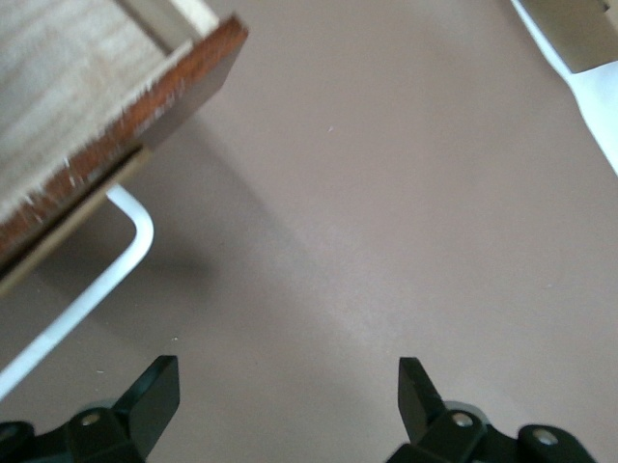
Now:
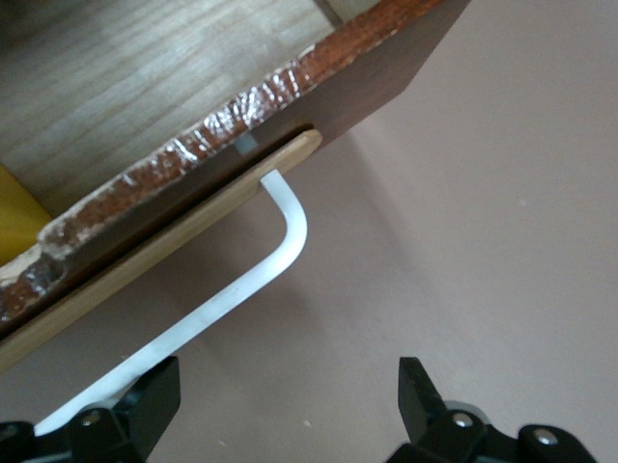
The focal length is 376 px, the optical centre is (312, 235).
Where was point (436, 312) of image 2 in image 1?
[271, 233]
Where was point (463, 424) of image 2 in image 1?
on the gripper
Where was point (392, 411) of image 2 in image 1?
[246, 317]
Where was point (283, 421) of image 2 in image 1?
[155, 344]
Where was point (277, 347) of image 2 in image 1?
[137, 286]
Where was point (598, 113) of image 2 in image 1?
[385, 51]
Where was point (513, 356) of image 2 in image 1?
[335, 257]
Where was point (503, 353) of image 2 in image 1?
[328, 257]
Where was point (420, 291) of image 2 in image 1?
[256, 219]
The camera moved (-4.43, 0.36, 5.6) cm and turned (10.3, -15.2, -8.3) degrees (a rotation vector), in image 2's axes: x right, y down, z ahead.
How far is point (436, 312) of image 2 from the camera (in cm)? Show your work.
Match in image 1: (271, 233)
Lens distortion: small
With the camera's turn undone = (271, 233) rotated by (-10.3, 15.2, 8.3) degrees = (367, 303)
Disparity in x = 367 − 436 = -69 px
Pixels from centre = 367 − 312 = 55 px
Depth = (focal length × move right − pixels from centre × move ahead) / disparity = (376 × (-4.43) − 55 × 5.6) / (-69) = (-1665.68 − 308) / (-69) = -1973.68 / (-69) = 28.6 cm
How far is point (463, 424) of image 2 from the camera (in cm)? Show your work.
Match in image 1: it moves with the camera, so can't triangulate
Depth ≈ 10.2 cm
